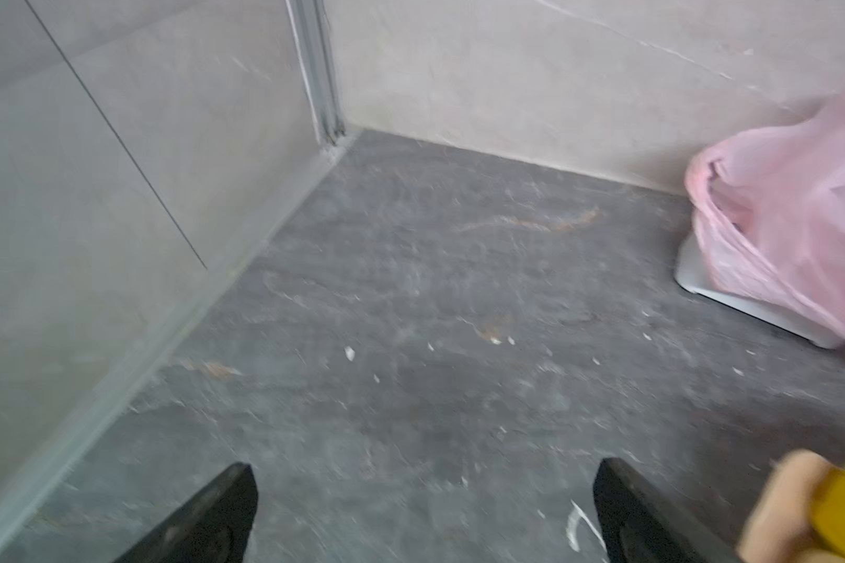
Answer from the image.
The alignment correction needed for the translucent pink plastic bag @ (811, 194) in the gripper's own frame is 29.3 centimetres right and 2.8 centimetres up.
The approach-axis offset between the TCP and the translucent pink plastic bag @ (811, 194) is 20.0 centimetres.
